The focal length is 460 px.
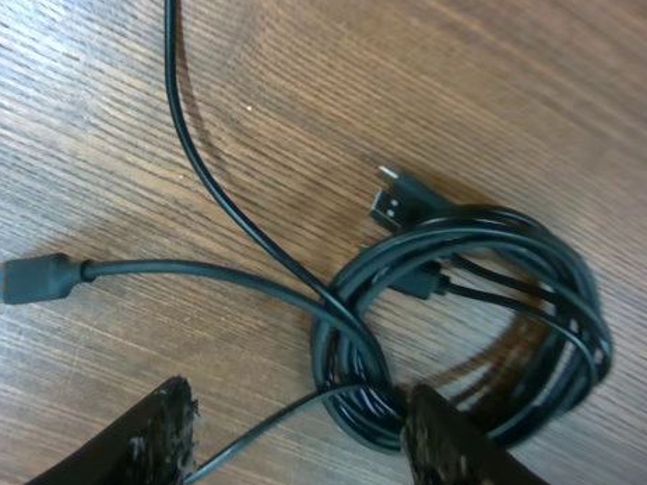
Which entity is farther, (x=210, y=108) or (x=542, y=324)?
(x=542, y=324)

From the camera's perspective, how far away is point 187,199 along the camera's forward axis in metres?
0.16

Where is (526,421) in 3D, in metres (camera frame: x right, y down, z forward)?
(0.079, 0.070, 0.180)

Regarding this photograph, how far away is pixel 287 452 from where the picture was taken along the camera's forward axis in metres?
0.18

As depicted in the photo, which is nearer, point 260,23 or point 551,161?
point 260,23

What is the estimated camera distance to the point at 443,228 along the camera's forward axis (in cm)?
14.6

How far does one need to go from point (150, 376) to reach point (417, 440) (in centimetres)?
11.6

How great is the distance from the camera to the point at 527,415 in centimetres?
18.0

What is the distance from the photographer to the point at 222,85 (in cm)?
15.0

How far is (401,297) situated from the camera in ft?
0.57

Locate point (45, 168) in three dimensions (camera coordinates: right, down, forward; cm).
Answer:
(-9.3, -2.5, 14.8)

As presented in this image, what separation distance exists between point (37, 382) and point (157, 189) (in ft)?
0.28

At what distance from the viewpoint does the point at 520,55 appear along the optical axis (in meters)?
0.16

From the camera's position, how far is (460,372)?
0.18 meters

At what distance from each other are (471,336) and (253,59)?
0.433 feet

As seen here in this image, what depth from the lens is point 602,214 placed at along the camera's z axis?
0.585ft

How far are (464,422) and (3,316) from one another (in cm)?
16.0

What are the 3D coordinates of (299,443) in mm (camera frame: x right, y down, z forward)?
(-10, 82, 183)

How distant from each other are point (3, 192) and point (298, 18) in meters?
0.11

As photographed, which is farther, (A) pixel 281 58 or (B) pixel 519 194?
(B) pixel 519 194
